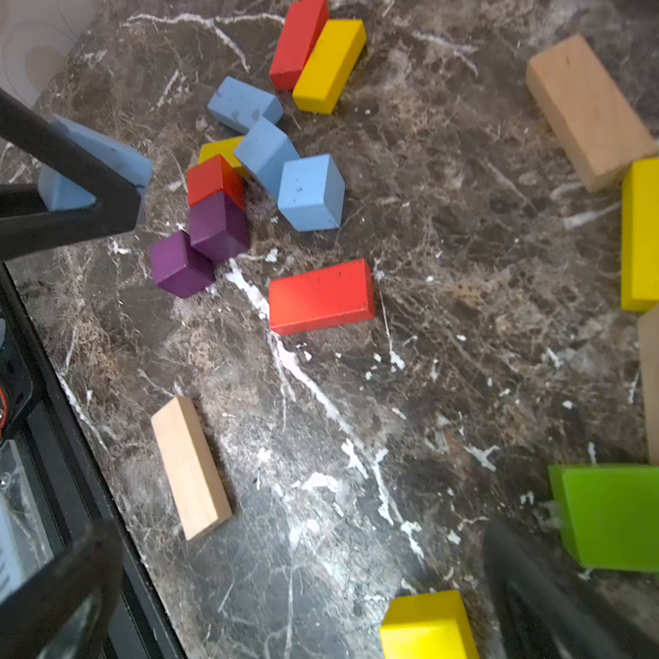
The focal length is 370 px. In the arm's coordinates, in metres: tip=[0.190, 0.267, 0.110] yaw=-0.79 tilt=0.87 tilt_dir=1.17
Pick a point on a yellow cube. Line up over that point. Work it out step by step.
Yellow cube: pixel (428, 625)
Going straight down, the gripper lands at: (386, 501)
Gap right in the picture ≈ 0.020 m
Gap up in the picture ≈ -0.037 m
Picture right, in the arm's axes = (cos(yaw), sin(yaw)) = (cos(-0.79), sin(-0.79)) = (0.704, -0.710)
Picture up, in the arm's axes = (-sin(yaw), cos(yaw)) = (0.710, 0.704)
Move = gap right * picture right + gap up * picture up = 0.020 * (0.704, -0.710) + (-0.037) * (0.710, 0.704) = (-0.012, -0.040) m
Target = tip + move = (0.190, 0.267) + (-0.012, -0.040) = (0.178, 0.227) m
Distance to move = sqrt((-0.012)^2 + (-0.040)^2) = 0.042 m
Already lined up (within 0.02 m)? 0.042 >= 0.02, so no
